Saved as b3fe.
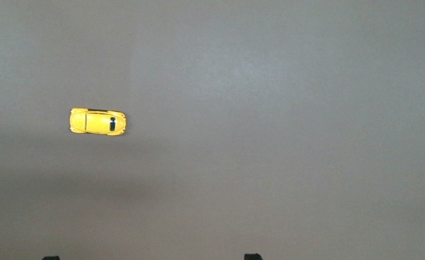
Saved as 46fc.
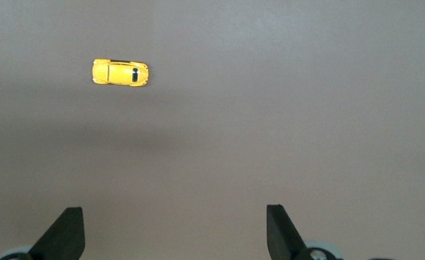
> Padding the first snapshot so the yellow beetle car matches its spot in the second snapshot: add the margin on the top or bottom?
bottom
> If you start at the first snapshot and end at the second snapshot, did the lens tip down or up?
down
